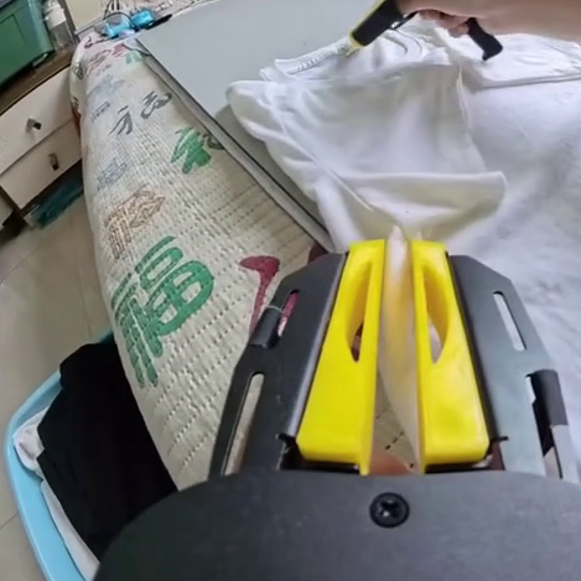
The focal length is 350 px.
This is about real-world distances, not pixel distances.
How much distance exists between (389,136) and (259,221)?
13.6cm

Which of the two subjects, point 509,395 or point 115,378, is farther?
point 115,378

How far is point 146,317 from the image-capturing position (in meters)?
0.280

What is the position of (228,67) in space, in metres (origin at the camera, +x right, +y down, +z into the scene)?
(-0.118, -0.338, 0.483)

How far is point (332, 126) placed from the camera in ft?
1.009

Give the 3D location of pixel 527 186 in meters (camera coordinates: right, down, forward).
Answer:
(0.170, -0.074, 0.204)

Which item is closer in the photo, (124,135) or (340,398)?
(340,398)

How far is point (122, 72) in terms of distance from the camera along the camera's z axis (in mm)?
738

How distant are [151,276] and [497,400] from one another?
0.944 ft

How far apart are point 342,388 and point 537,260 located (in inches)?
6.83

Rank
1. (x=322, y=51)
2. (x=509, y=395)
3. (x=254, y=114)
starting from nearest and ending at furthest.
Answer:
1. (x=509, y=395)
2. (x=254, y=114)
3. (x=322, y=51)

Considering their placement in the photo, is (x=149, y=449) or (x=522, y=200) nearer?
(x=522, y=200)

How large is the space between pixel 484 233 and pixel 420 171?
0.250 ft

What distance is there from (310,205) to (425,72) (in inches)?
9.04

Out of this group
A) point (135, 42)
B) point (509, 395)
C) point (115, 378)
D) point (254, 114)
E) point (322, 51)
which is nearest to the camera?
point (509, 395)

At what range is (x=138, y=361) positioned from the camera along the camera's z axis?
0.268m

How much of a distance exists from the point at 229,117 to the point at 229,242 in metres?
0.183

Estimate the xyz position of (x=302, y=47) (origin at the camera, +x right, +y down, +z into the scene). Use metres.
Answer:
(-0.003, -0.374, 0.466)

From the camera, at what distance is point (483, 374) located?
69 mm

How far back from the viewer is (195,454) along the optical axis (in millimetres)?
213

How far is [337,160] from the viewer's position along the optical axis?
275 mm

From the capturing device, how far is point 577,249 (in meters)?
0.167

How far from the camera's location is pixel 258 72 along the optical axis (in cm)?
44.3
